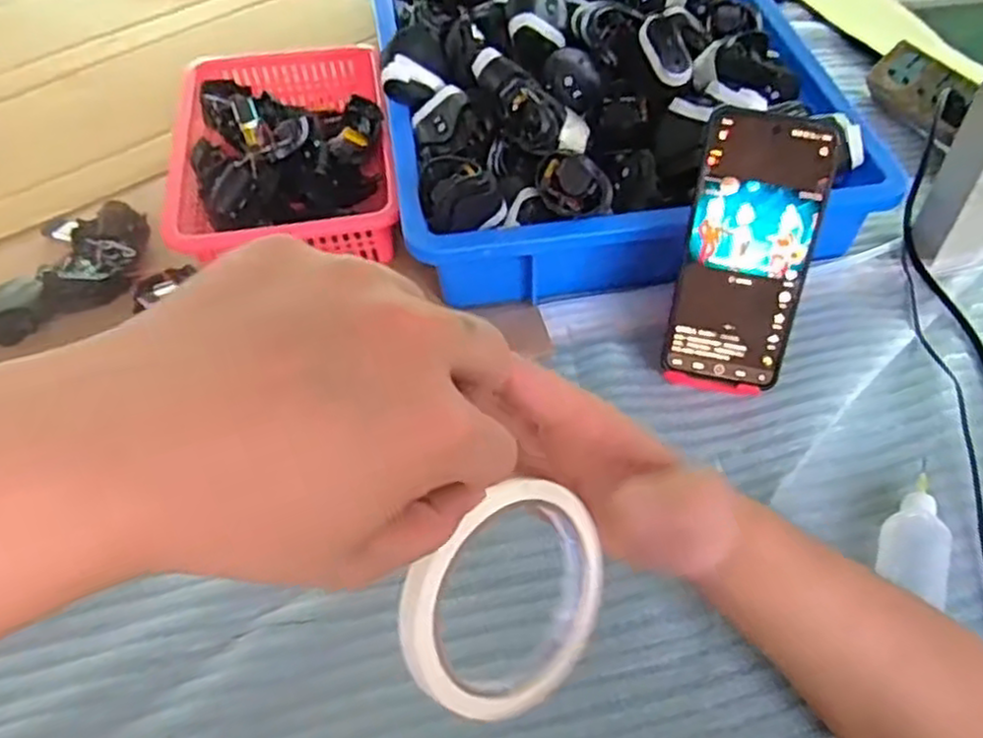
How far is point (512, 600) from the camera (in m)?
0.28
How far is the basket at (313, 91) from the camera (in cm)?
59.0
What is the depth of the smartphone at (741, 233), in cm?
44.1
